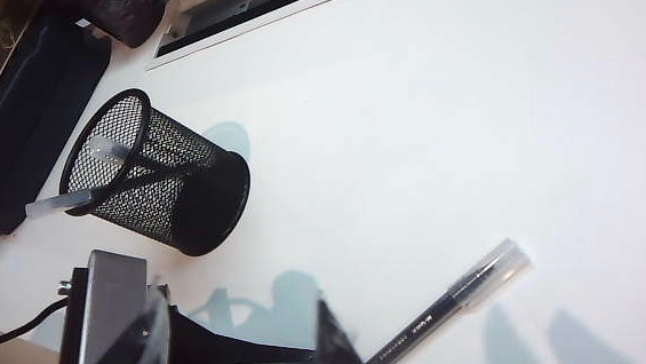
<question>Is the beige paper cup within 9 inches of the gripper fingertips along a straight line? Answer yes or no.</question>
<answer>no</answer>
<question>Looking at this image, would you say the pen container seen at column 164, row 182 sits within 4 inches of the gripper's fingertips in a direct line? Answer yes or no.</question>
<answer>no</answer>
